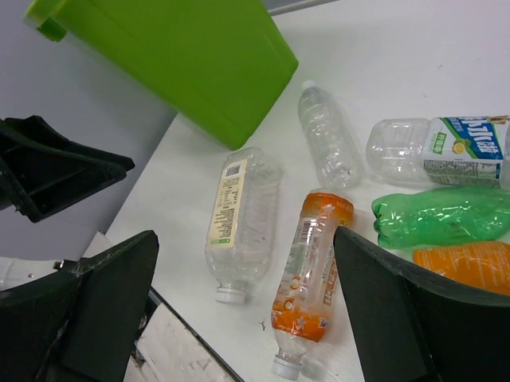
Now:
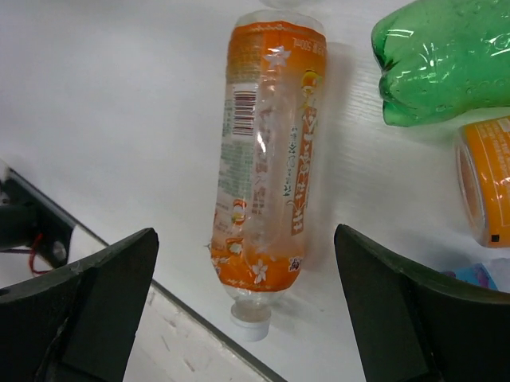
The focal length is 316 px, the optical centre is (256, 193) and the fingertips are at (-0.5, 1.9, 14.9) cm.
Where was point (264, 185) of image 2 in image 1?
[312, 269]
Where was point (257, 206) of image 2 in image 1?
[306, 280]
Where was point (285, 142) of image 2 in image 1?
[326, 248]
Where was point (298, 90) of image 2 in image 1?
[336, 225]
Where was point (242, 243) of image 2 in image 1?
[293, 303]
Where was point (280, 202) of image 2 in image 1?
[319, 281]
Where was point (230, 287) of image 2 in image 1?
[280, 331]
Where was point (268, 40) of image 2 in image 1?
[324, 201]
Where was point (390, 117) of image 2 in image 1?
[381, 243]
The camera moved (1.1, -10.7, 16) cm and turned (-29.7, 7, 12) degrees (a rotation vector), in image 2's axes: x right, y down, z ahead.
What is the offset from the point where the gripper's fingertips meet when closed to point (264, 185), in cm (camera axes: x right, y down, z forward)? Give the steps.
Same point in image 1: (312, 269)
Lens distortion: small
Without the rotation = (312, 269) rotated by (29.7, -7, -12) degrees = (270, 93)
Shift in y = 93 - 185 = -92 px
Pixels from centre = 93 - 193 = -100 px
Depth = (focal length * move down - pixels from centre * move ahead) / shift = (316 * (-10.7) - (-100) * 16) / (-92) = (-3381.2 - (-1600)) / (-92) = -1781.2 / (-92) = 19.4 cm
Right of the camera = (x - centre x) * depth / focal length = (264 - 256) * 19.4 / 316 = 0.5 cm
Down from the camera = (y - centre y) * depth / focal length = (185 - 193) * 19.4 / 316 = -0.5 cm
From the fingertips = (right, down, depth) - fingertips = (0.5, -0.5, 19.4) - (-0.5, 1.9, 14.9) = (1.0, -2.4, 4.5) cm
Would the fingertips close on that exact spot? no
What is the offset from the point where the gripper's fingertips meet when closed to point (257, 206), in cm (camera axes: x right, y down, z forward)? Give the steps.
Same point in image 1: (306, 280)
Lens distortion: small
Without the rotation = (306, 280) rotated by (29.7, -7, -12) degrees = (266, 105)
Shift in y = 105 - 206 = -101 px
Pixels from centre = 105 - 193 = -88 px
Depth = (focal length * move down - pixels from centre * move ahead) / shift = (316 * (-10.7) - (-88) * 16) / (-101) = (-3381.2 - (-1408)) / (-101) = -1973.2 / (-101) = 19.5 cm
Right of the camera = (x - centre x) * depth / focal length = (257 - 256) * 19.5 / 316 = 0.1 cm
Down from the camera = (y - centre y) * depth / focal length = (206 - 193) * 19.5 / 316 = 0.8 cm
From the fingertips = (right, down, depth) - fingertips = (0.1, 0.8, 19.5) - (-0.5, 1.9, 14.9) = (0.6, -1.1, 4.6) cm
Would the fingertips close on that exact spot? no
